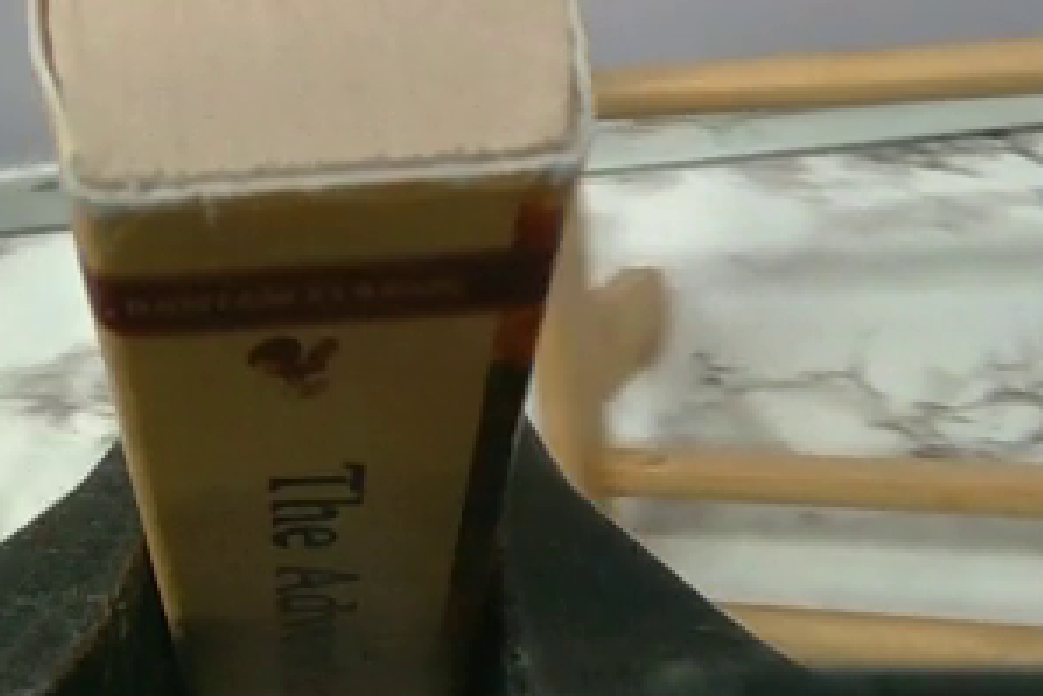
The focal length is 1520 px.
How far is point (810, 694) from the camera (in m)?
0.036
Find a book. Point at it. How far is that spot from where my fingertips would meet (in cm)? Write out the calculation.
Where the fingertips would meet: at (336, 390), depth ≈ 14.9 cm
Book: at (306, 19), depth ≈ 5.8 cm
Ahead = object depth - fingertip depth = 5.8 - 14.9 = -9.1 cm
Right of the fingertips ≈ 0.3 cm
Down from the fingertips ≈ -2.5 cm
Straight-line distance = sqrt(ahead^2 + right^2 + down^2) = sqrt((-9.1)^2 + 0.3^2 + (-2.5)^2) = 9.4 cm
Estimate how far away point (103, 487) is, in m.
0.108
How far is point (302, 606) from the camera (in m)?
0.088
